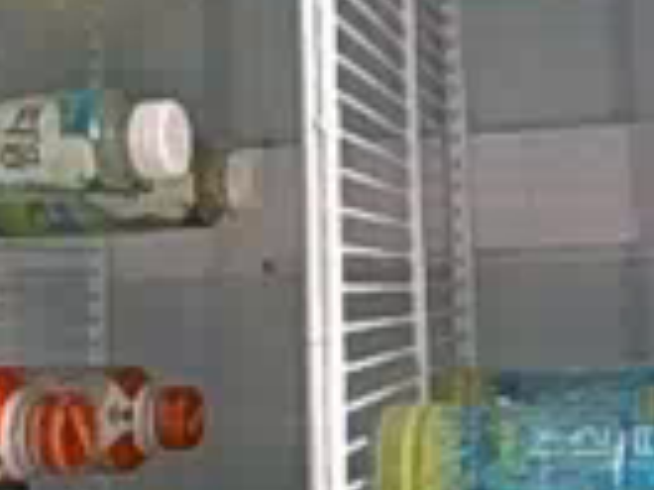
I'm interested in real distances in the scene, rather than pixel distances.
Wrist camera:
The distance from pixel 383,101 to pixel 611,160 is 24.3 centimetres.
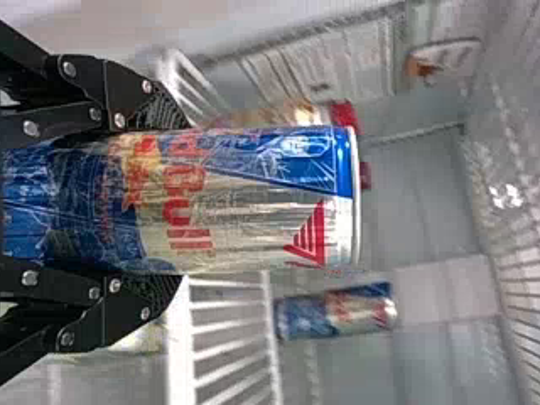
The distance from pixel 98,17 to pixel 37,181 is 20.3 centimetres.
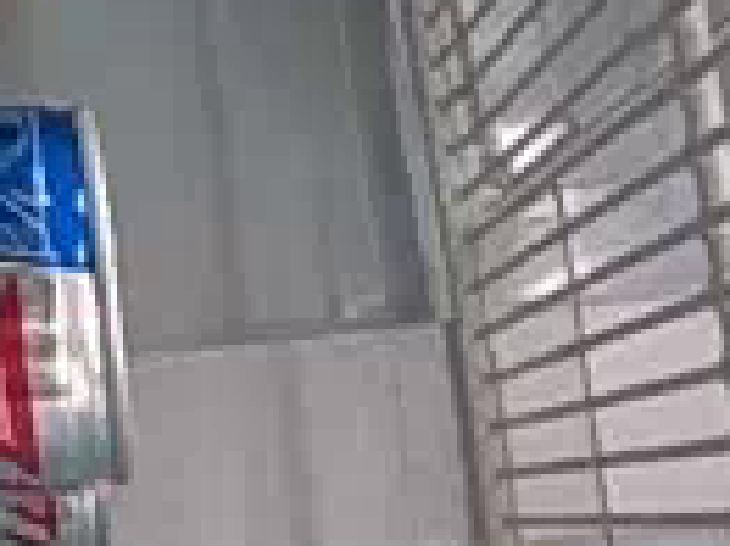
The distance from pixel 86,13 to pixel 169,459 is 17.9 centimetres.
